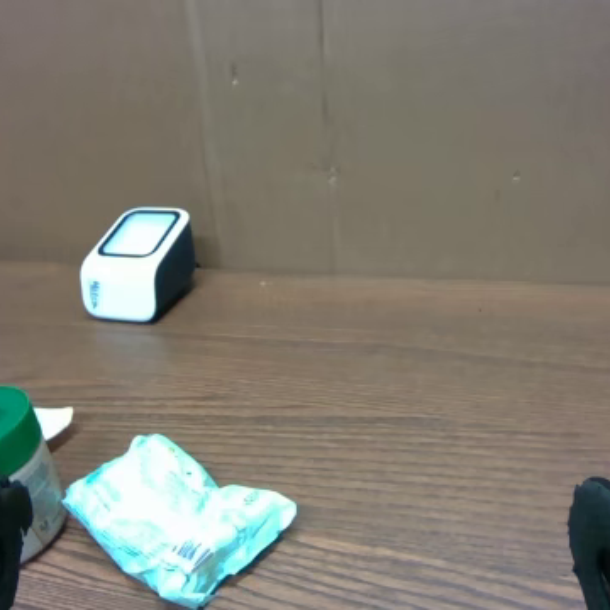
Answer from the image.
[INFO] fingertips to the teal packet along approach axis: 0.14 meters
[INFO] Image-frame vertical shift to point the jaws at the teal packet: Down
[INFO] required lateral move for the teal packet: Left
